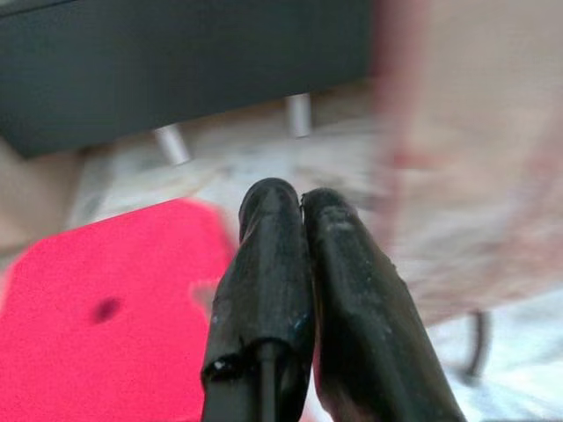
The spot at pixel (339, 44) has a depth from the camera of 875 mm.
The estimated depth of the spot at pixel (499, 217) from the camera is 342 mm.
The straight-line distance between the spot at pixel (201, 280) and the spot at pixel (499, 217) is 314 mm.
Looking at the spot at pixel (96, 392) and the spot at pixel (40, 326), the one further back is the spot at pixel (40, 326).
